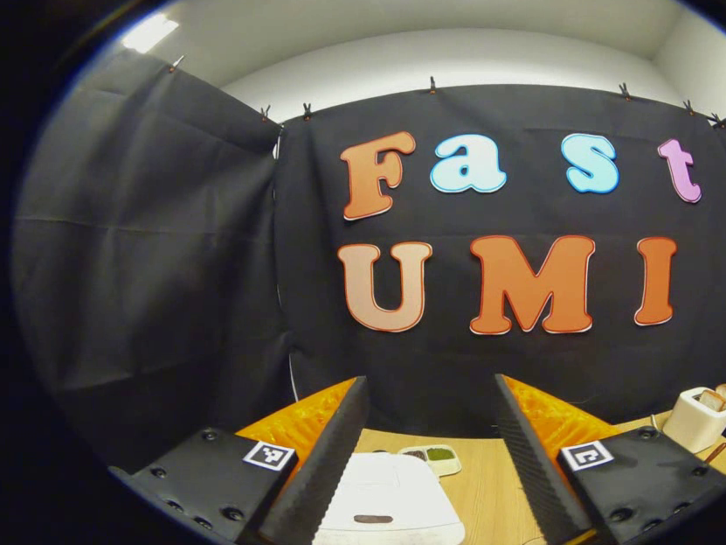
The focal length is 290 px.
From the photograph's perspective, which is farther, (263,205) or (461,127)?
(263,205)

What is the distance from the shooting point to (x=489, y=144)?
72.7 cm

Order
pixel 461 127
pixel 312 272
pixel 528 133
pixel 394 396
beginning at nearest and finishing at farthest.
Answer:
pixel 528 133 < pixel 461 127 < pixel 394 396 < pixel 312 272

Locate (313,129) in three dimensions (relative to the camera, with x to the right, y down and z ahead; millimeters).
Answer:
(-253, -696, 1064)

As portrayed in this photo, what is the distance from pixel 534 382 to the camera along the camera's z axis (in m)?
0.646

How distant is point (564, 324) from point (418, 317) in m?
0.436

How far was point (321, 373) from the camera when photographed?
1.047 m

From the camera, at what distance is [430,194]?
2.646ft

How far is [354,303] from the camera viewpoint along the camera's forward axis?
93.8cm

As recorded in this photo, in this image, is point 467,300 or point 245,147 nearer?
point 467,300

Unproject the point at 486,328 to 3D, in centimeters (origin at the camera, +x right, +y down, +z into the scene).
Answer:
(33.9, 18.2, 71.2)

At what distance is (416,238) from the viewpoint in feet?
2.679

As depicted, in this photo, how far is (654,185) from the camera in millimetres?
469

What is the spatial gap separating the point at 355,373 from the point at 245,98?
1.657m

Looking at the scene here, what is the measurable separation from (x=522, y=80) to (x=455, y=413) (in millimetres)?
1460

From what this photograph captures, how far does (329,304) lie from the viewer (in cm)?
100.5

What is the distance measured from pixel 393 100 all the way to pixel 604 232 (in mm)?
934

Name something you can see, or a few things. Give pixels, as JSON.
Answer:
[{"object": "white chopstick holder", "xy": [699, 418]}, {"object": "white rice cooker", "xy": [384, 513]}]
